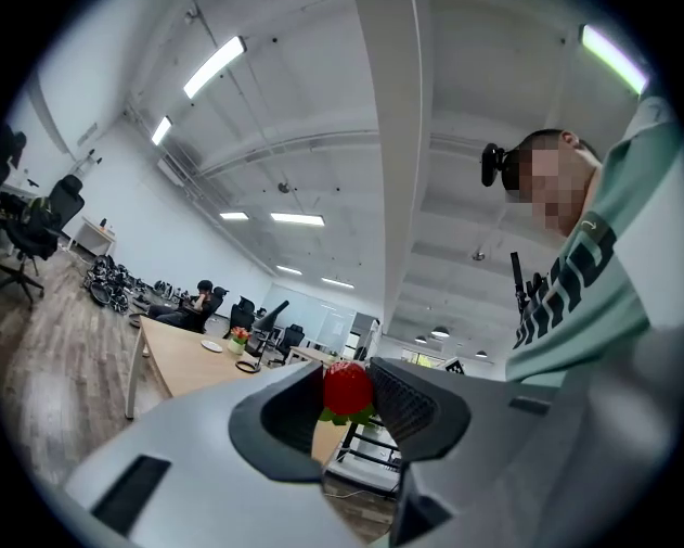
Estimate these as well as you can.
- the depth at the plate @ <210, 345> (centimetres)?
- Around 90.5 centimetres
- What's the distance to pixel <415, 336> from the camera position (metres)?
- Around 6.054 metres
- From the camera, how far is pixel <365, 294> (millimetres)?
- Around 6337 millimetres
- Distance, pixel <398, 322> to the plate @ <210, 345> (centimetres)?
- Around 655.4 centimetres
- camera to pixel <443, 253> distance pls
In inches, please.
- Around 137.6 inches
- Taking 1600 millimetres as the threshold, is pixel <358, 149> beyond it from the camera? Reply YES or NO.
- YES
